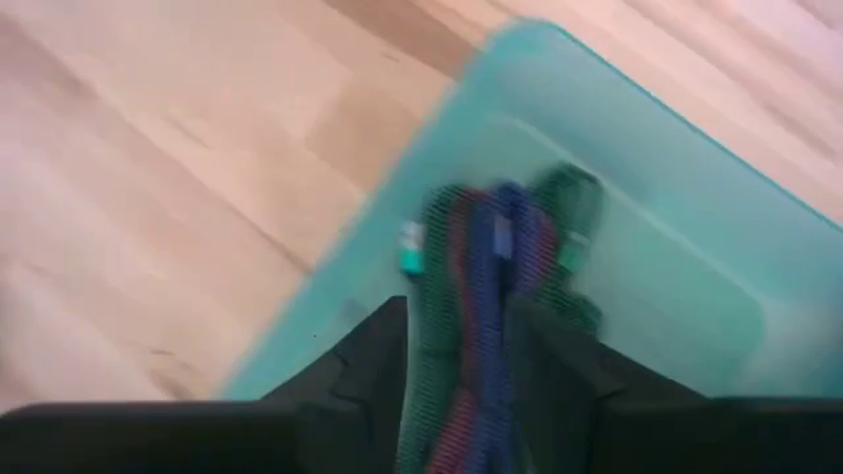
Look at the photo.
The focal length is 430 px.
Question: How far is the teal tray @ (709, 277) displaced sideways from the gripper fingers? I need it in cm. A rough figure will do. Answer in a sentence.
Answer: Centering the tool tip on the teal tray calls for a sideways translation of 13 cm to the right.

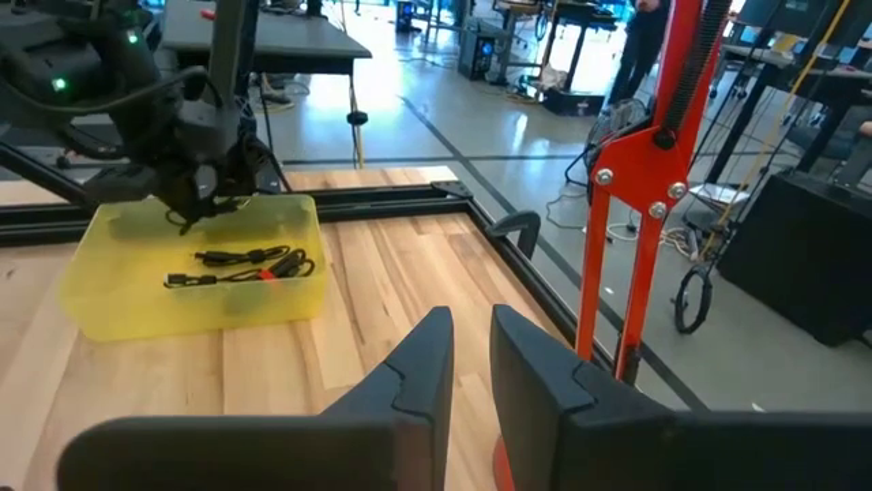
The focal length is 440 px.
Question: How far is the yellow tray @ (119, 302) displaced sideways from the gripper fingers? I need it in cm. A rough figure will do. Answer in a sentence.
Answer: Centering the tool tip on the yellow tray calls for a sideways translation of 31 cm to the left.

